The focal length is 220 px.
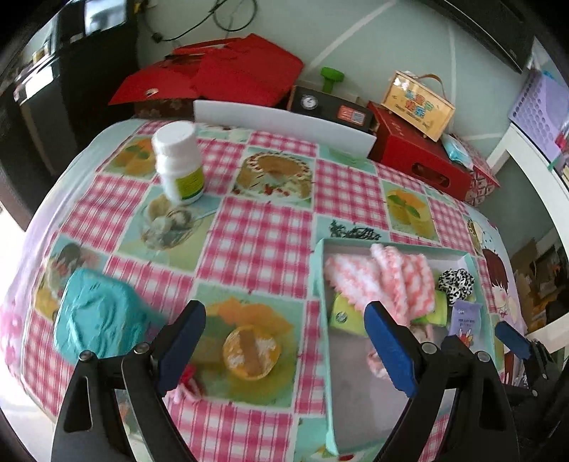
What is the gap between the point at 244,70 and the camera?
1.056 feet

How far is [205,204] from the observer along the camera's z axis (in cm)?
27.0

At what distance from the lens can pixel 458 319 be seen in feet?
0.621

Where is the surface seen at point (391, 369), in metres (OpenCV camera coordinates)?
(0.046, 0.053, 0.074)

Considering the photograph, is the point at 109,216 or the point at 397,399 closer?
the point at 397,399

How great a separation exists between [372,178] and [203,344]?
36.0cm

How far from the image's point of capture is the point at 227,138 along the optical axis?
341 millimetres

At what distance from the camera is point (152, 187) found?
26.6 cm

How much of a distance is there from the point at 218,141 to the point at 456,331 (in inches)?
17.78

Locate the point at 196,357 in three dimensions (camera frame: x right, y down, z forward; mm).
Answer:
(-82, 107, 175)

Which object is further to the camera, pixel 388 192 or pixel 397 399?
pixel 388 192

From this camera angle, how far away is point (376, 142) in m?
0.466

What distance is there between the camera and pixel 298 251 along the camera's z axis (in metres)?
0.254

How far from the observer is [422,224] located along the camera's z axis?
322mm

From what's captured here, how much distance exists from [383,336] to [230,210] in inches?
9.13

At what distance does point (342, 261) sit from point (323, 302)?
5.2 cm

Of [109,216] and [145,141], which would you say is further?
[145,141]
